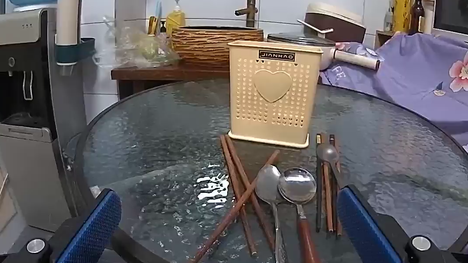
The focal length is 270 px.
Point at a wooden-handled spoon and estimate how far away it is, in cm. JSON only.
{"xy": [299, 193], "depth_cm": 28.9}
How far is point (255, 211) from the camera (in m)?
0.280
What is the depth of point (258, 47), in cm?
38.7
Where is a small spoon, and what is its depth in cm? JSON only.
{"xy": [326, 156], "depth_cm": 36.9}
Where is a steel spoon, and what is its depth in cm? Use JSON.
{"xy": [268, 188], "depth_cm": 30.0}
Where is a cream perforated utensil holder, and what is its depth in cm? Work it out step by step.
Position in the image: (270, 96)
Opposite edges: (265, 142), (275, 42)
Span in pixels = sqrt((275 - 265)^2 + (142 - 42)^2) = 100 px
Real span: about 16.1 cm
Distance from the camera = focal length * real span / span in pixels = 270 * 16.1 / 100 = 43.5 cm
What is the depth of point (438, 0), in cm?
88.9
